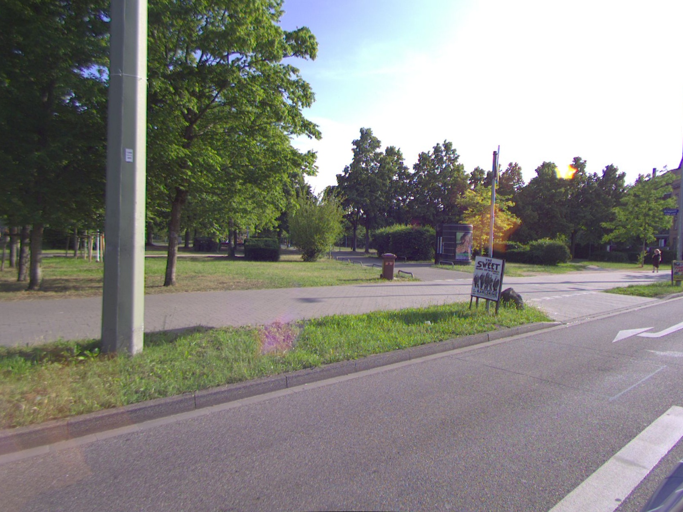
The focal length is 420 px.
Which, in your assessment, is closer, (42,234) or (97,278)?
(42,234)

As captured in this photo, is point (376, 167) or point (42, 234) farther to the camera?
point (376, 167)

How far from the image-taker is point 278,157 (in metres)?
11.8

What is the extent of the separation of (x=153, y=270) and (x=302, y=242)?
43.0 ft

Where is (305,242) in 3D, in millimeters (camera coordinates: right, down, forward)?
(-2540, -929, 29721)

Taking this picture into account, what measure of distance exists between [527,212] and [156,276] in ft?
151

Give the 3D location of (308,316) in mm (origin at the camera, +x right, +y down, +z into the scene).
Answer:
(-568, 1026, 7441)

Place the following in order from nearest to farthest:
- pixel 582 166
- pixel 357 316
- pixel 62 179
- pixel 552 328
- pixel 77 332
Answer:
pixel 77 332, pixel 357 316, pixel 552 328, pixel 62 179, pixel 582 166

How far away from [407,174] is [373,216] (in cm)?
1033

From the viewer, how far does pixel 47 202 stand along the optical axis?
31.4ft

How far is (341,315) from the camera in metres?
7.45

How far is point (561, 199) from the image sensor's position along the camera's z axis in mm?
53732

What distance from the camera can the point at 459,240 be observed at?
2710 cm

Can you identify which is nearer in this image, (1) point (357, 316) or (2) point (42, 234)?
(1) point (357, 316)

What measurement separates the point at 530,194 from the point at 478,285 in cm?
4961

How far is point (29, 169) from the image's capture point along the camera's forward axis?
351 inches

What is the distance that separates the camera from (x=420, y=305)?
9.03 meters

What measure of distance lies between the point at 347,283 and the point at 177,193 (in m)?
5.44

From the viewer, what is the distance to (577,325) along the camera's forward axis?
868 cm

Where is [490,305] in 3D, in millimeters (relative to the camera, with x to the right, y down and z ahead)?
(3404, 1087, 9594)

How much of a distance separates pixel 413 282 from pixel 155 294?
8024mm

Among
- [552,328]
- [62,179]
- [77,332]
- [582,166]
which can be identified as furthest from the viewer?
[582,166]

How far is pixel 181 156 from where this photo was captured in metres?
9.50
